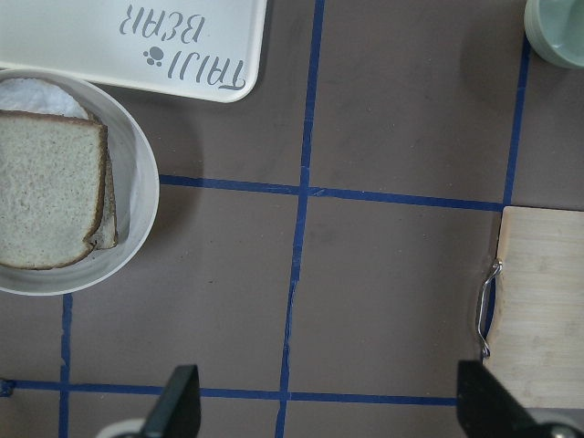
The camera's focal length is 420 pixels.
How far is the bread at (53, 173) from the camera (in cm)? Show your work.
True span ≈ 14.4 cm
Edges: (53, 115), (53, 266)
Span in the image = 266 - 115 = 151 px
Depth = focal length · true span / span in the image = 420 · 14.4 / 151 = 40.1 cm
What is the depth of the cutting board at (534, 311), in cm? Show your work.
True span ≈ 24.0 cm
Edges: (534, 208), (534, 407)
Span in the image = 407 - 208 = 199 px
Depth = focal length · true span / span in the image = 420 · 24.0 / 199 = 50.7 cm
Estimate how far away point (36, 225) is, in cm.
40.6
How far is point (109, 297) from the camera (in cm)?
46.3
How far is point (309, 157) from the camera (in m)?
0.47
